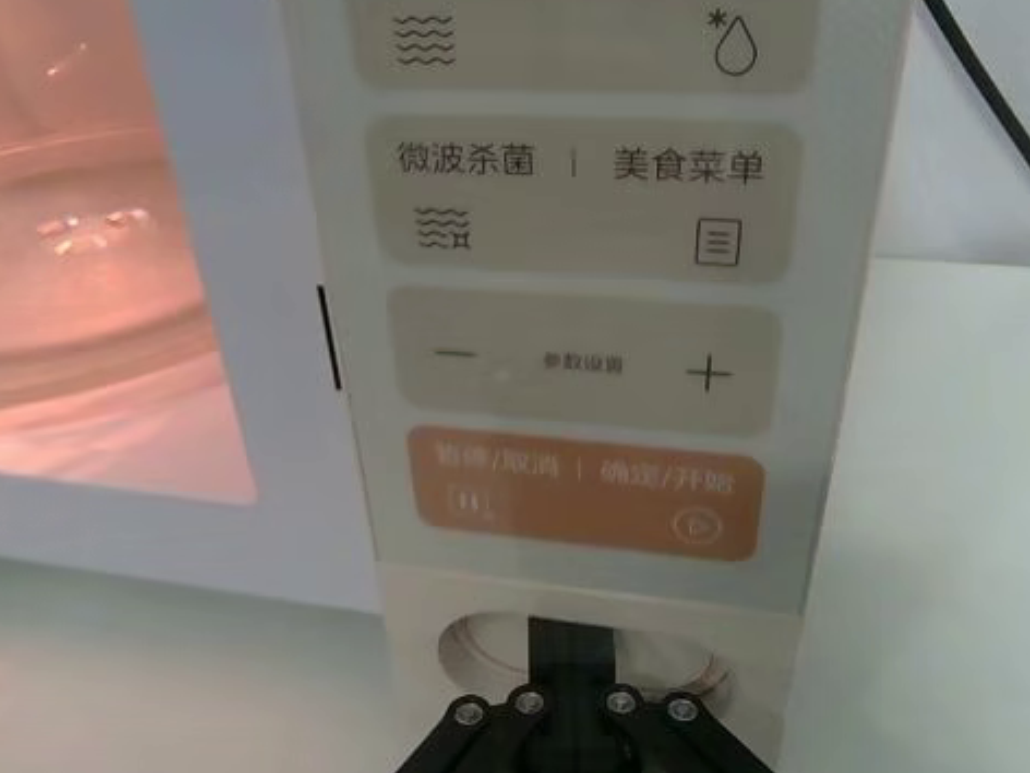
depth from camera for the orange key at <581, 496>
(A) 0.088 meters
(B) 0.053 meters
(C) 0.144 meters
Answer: C
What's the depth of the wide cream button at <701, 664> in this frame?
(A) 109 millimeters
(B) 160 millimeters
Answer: B
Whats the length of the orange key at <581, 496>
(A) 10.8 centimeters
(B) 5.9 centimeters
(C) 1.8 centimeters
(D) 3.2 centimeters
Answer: B
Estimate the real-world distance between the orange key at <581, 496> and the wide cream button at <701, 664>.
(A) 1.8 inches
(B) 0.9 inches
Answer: A
